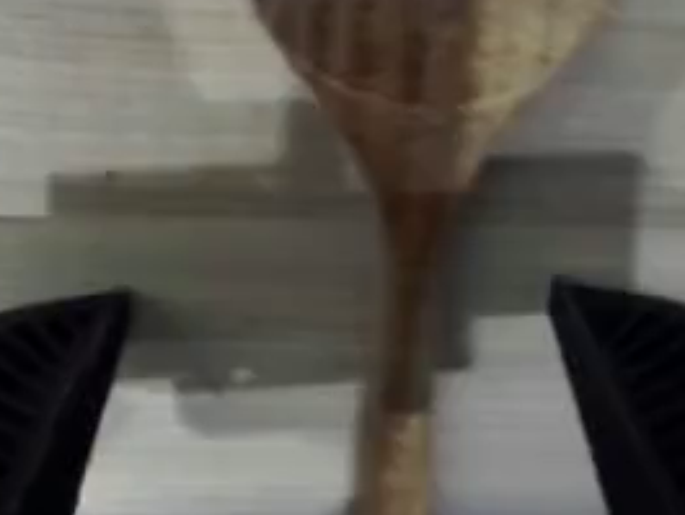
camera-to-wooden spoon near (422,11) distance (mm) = 171
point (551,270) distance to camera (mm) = 215
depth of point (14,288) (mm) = 206
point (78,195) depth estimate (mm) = 197
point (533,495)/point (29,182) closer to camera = point (29,182)
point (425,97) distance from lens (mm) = 181
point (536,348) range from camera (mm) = 224
